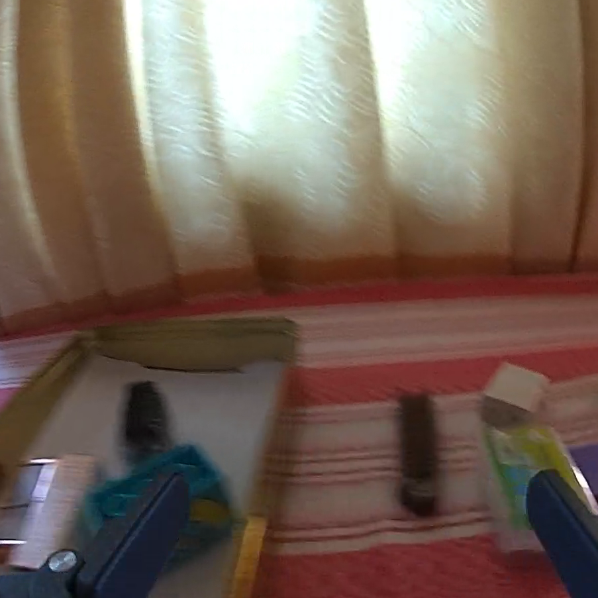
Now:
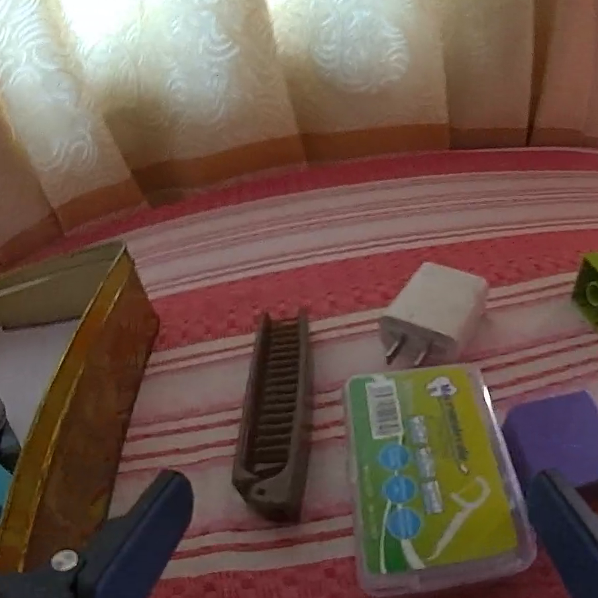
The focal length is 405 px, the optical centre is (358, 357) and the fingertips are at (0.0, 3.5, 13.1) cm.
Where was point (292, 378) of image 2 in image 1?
[427, 430]
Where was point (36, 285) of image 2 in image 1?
[201, 339]
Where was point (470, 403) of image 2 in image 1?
[554, 446]
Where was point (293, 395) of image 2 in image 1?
[429, 440]
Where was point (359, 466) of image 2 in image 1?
[496, 478]
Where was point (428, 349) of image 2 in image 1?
[512, 419]
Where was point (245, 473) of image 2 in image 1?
[410, 480]
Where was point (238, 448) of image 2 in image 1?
[394, 470]
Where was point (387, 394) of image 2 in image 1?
[503, 439]
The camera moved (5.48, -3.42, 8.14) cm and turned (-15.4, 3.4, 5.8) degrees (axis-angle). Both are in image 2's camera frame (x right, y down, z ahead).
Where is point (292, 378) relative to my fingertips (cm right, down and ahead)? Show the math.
In image 1: (427, 430)
Lens distortion: small
With the camera's turn undone = (427, 430) rotated by (15.4, -3.4, -5.8) degrees = (403, 314)
Parallax in x = 403 − 292 = 111 px
Pixels from centre = 403 − 358 = 45 px
Depth = (focal length × move right − pixels from centre × move ahead) / parallax = (405 × 5.48 − 45 × 8.14) / 111 = (2219.4 − 366.3) / 111 = 1853.1 / 111 = 16.7 cm
Right of the camera = (x − centre x) × depth / focal length = (292 − 358) × 16.7 / 405 = -2.7 cm
Down from the camera = (y − centre y) × depth / focal length = (378 − 357) × 16.7 / 405 = 0.9 cm
From the fingertips = (right, down, depth) − fingertips = (-2.7, 0.9, 16.7) − (0.0, 3.5, 13.1) = (-2.7, -2.6, 3.6) cm
Between the fingers? no
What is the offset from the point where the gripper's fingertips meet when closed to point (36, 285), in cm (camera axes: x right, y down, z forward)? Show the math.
In image 1: (201, 339)
Lens distortion: too large to triangulate
Estimated depth ≈ 19.5 cm
Right of the camera ≈ -20.5 cm
Down from the camera ≈ -4.6 cm
From the fingertips = (right, down, depth) − fingertips = (-20.5, -4.6, 19.5) − (0.0, 3.5, 13.1) = (-20.5, -8.1, 6.4) cm
Between the fingers? no
